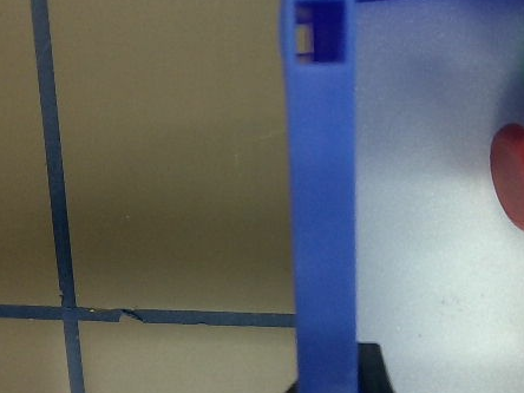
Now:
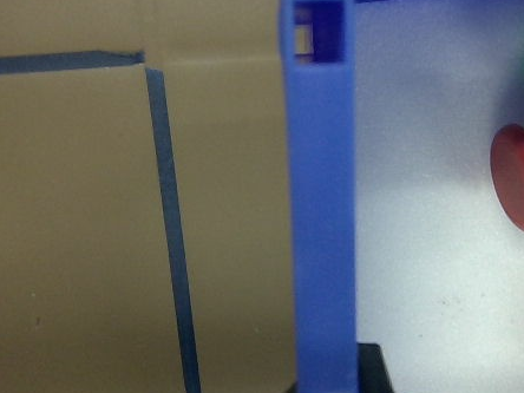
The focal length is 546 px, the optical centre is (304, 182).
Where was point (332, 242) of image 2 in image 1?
moved
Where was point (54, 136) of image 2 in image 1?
out of view
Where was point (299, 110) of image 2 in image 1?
moved
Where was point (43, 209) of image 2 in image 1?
out of view
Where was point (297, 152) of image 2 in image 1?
moved
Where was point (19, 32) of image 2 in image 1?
out of view
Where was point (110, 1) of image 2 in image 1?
out of view
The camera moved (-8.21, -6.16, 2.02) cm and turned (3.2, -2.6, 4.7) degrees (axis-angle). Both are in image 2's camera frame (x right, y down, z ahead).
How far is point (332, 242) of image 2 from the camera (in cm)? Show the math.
Match in image 1: it moved, so can't triangulate
Estimated depth ≈ 10.5 cm
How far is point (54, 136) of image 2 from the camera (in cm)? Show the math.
Match in image 1: out of view, so can't triangulate
Estimated depth ≈ 32.9 cm
